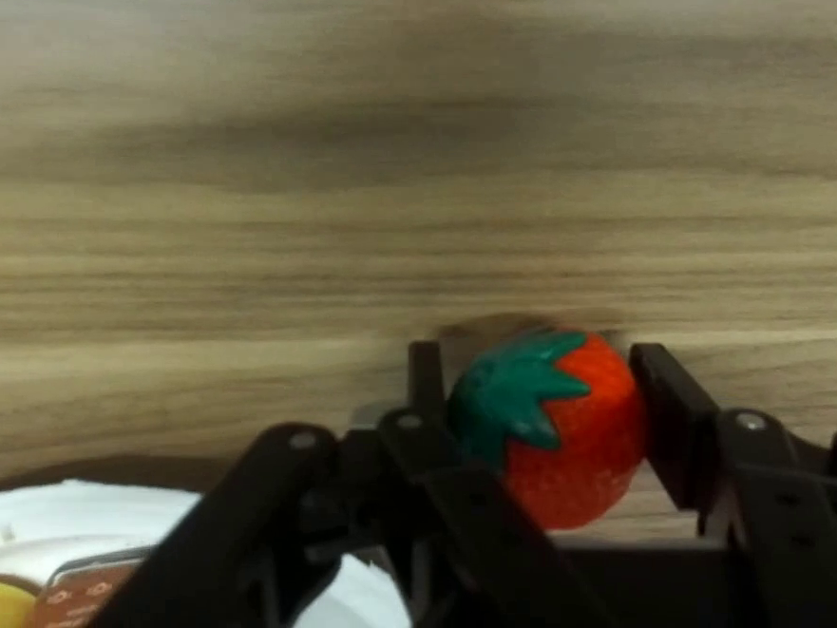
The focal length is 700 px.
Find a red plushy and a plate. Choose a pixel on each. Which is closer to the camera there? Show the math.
Red plushy: at (575, 439), depth ~ 13.9 cm
Plate: at (39, 507), depth ~ 17.3 cm
Depths: 13.9 < 17.3
Closer to the camera: red plushy
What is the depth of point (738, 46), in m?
0.153
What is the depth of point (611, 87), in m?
0.155
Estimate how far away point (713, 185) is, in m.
0.165
